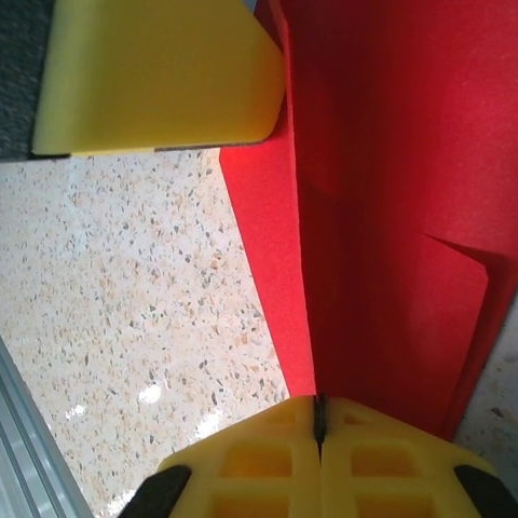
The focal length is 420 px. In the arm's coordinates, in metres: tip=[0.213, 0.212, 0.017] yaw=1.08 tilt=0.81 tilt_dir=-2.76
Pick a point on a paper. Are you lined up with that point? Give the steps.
Paper: pixel (422, 162)
Spot straight below the gripper: (349, 408)
Offset right in the picture: about 0.021 m
Offset up in the picture: about 0.056 m
Picture right, in the arm's axes = (cos(yaw), sin(yaw)) = (cos(1.08), sin(1.08)) = (0.471, 0.882)
Picture up, in the arm's axes = (-sin(yaw), cos(yaw)) = (-0.882, 0.471)
Move = offset right * picture right + offset up * picture up = 0.021 * (0.471, 0.882) + 0.056 * (-0.882, 0.471) = (-0.040, 0.045) m
Target = tip + move = (0.213, 0.212) + (-0.040, 0.045) = (0.173, 0.257) m
Distance to move = sqrt((-0.040)^2 + 0.045^2) = 0.060 m
Lined up (within 0.02 m)? 0.060 >= 0.02, so no
